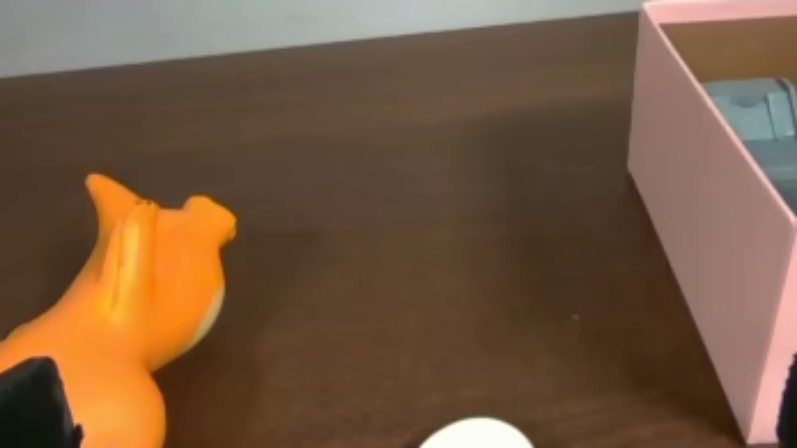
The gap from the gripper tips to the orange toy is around 21.5 centimeters.
